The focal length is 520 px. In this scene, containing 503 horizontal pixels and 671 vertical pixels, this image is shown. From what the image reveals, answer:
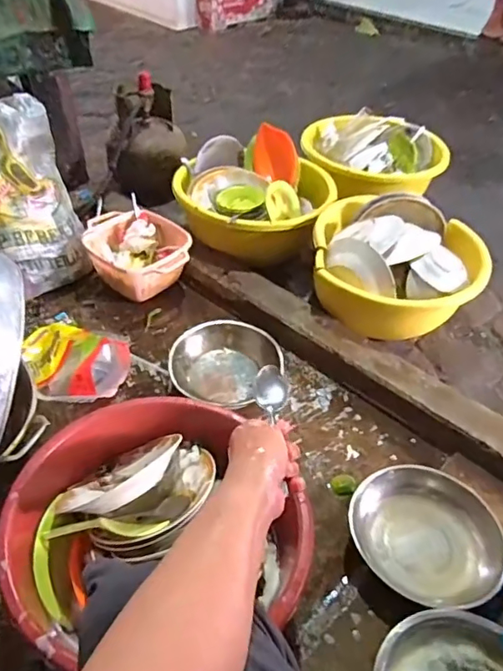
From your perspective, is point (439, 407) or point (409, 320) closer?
point (439, 407)

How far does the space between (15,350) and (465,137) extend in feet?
6.12

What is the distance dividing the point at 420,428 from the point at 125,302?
2.441 feet

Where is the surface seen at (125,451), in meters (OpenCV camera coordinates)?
(-0.211, 0.194, 0.833)

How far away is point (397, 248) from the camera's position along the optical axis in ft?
3.95

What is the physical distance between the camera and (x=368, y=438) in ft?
3.41

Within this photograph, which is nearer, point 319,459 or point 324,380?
point 319,459

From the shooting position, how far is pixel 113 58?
8.503 feet

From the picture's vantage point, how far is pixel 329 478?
3.161ft

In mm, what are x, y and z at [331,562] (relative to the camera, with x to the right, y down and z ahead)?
(138, 394, 866)

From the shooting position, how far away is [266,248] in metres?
1.41

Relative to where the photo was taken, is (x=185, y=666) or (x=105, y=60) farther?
(x=105, y=60)

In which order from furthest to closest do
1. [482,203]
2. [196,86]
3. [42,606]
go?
[196,86]
[482,203]
[42,606]

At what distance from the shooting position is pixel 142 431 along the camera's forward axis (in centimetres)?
83.9

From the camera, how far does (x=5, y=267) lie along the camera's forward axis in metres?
0.76

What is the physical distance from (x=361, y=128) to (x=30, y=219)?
108.8cm

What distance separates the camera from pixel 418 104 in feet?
7.41

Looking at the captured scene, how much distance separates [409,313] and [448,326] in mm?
155

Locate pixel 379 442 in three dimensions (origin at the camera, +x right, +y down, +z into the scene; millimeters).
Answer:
(252, 218, 1038)

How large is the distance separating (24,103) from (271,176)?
2.020 ft

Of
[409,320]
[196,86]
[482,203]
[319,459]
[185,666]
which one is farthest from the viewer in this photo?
[196,86]

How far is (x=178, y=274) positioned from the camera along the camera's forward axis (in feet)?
4.35

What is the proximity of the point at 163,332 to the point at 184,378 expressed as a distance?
0.15 m
